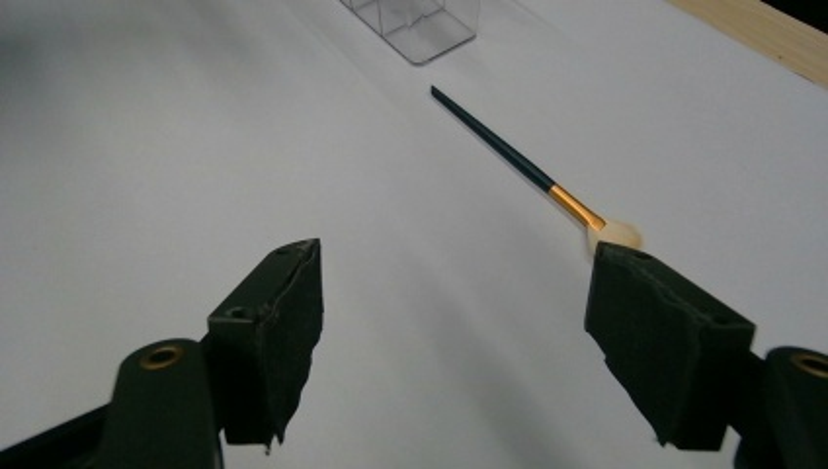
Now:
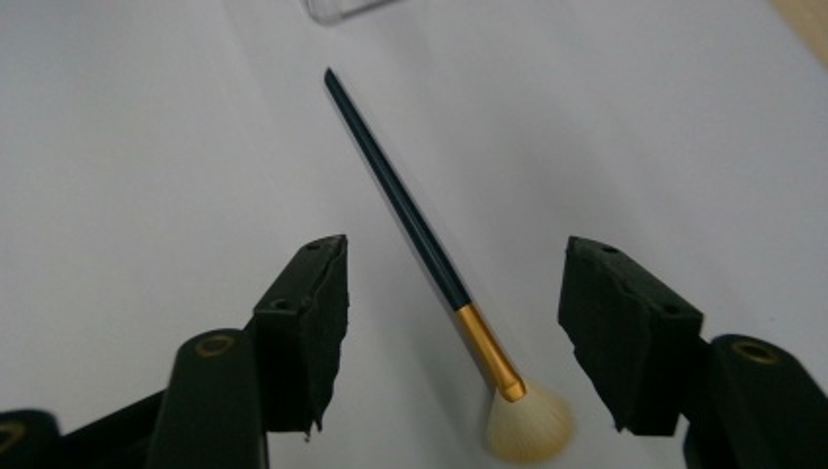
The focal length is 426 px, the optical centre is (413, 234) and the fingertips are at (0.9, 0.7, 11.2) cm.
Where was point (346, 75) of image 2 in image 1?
[444, 90]
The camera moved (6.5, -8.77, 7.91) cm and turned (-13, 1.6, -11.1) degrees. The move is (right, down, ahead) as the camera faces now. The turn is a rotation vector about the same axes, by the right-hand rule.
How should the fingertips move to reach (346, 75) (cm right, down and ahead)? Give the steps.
Same point in image 1: (444, 90)
Lens distortion: small
Without the rotation = (444, 90) rotated by (13, -1.6, 11.1) degrees = (475, -19)
Disparity in x = 475 - 346 = 129 px
Pixels from centre = 475 - 413 = 62 px
Depth = (focal length · move right - pixels from centre · move ahead) / disparity = (426 · 6.5 - 62 · 7.91) / 129 = (2769 - 490.42) / 129 = 2278.58 / 129 = 17.7 cm
Right of the camera = (x - centre x) · depth / focal length = (346 - 413) · 17.7 / 426 = -2.8 cm
Down from the camera = (y - centre y) · depth / focal length = (75 - 234) · 17.7 / 426 = -6.6 cm
From the fingertips = (right, down, depth) - fingertips = (-2.8, -6.6, 17.7) - (0.9, 0.7, 11.2) = (-3.7, -7.3, 6.5) cm
Between the fingers? no
